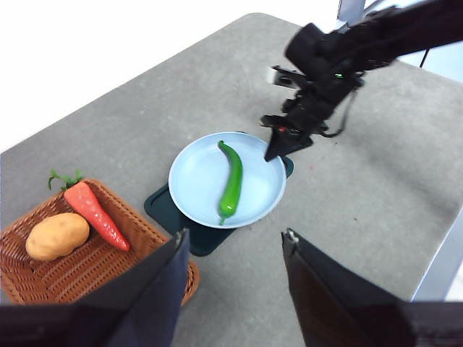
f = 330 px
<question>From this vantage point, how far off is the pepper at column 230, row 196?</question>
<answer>22.4 in.</answer>
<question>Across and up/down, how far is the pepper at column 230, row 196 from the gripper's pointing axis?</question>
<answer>0.4 in to the left, 6.5 in down.</answer>
